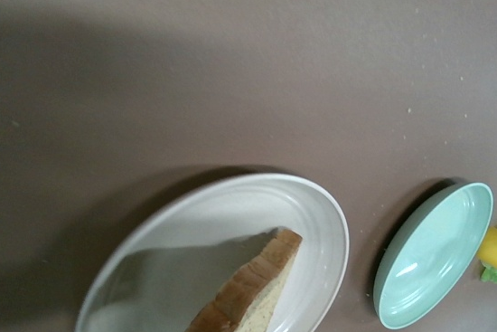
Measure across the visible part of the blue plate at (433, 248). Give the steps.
True size ≈ 19.0 cm
Edges: (381, 321), (480, 182)
Apparent size = √((480 − 381)² + (321 − 182)²) = 171 px
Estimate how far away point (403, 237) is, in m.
0.350
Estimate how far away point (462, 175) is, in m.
0.400
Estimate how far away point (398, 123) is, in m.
0.289
